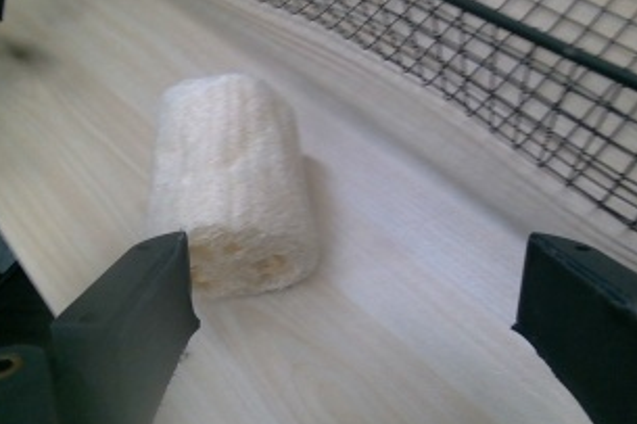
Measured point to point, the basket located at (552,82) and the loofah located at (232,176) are 14.5 cm apart.
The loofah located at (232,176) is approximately 6.0 cm in width.
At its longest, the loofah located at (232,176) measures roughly 9.2 cm.
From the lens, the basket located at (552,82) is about 19.7 cm away.
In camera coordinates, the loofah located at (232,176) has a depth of 16.1 cm.
